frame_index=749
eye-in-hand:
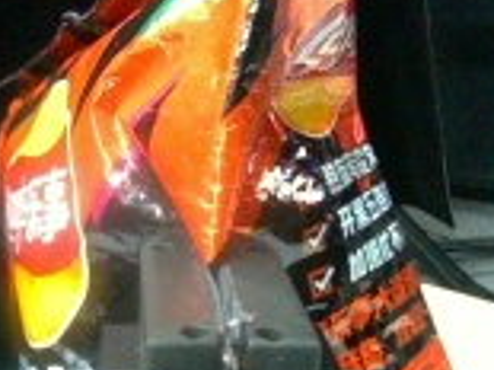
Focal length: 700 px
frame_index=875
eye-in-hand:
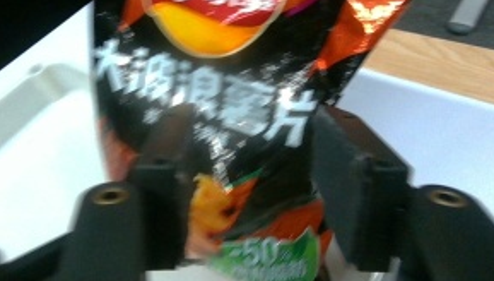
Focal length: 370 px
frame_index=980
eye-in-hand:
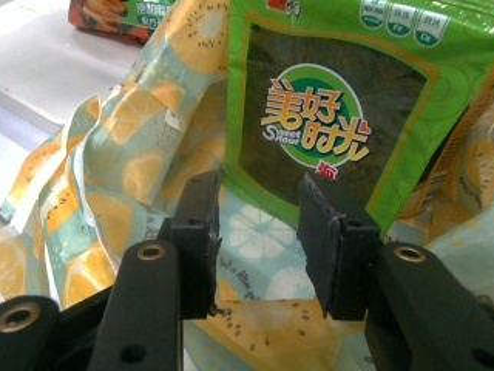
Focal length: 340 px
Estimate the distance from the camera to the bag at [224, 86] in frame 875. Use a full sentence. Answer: From where the picture was taken, the bag at [224, 86] in frame 875 is about 0.15 m away.
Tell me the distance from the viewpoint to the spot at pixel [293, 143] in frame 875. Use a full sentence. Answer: Along the camera's viewing axis, the spot at pixel [293, 143] in frame 875 is 0.14 m out.
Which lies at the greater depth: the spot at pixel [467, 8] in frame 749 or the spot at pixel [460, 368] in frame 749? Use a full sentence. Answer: Seen from the camera, of the spot at pixel [467, 8] in frame 749 and the spot at pixel [460, 368] in frame 749 the further one is the spot at pixel [467, 8] in frame 749.
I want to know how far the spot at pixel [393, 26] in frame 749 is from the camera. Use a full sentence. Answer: The picture puts the spot at pixel [393, 26] in frame 749 at a depth of 1.34 m.
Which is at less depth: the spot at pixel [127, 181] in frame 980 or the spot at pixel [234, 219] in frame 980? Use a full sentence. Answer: In the comparison between the spot at pixel [127, 181] in frame 980 and the spot at pixel [234, 219] in frame 980, the closer to the camera is the spot at pixel [127, 181] in frame 980.
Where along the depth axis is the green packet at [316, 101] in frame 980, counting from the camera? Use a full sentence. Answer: The range from the camera to the green packet at [316, 101] in frame 980 is 0.15 m.
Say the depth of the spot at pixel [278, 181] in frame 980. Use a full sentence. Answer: The spot at pixel [278, 181] in frame 980 has a depth from the camera of 0.19 m.
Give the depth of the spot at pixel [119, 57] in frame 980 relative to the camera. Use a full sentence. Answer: Relative to the camera, the spot at pixel [119, 57] in frame 980 sits at a depth of 0.33 m.
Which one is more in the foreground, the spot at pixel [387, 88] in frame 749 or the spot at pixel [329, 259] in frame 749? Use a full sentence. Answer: Between the spot at pixel [387, 88] in frame 749 and the spot at pixel [329, 259] in frame 749, the lens is nearest to the spot at pixel [329, 259] in frame 749.
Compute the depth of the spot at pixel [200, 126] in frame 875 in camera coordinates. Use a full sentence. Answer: Looking through the camera, the spot at pixel [200, 126] in frame 875 is about 0.16 m away.
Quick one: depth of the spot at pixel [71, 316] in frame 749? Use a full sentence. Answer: The scene depth at the spot at pixel [71, 316] in frame 749 is 0.13 m.
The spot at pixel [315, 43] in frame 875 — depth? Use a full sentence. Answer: From the lens, the spot at pixel [315, 43] in frame 875 is about 0.14 m away.
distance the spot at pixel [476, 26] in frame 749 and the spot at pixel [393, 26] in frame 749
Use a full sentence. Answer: The distance of the spot at pixel [476, 26] in frame 749 from the spot at pixel [393, 26] in frame 749 is about 0.16 m.
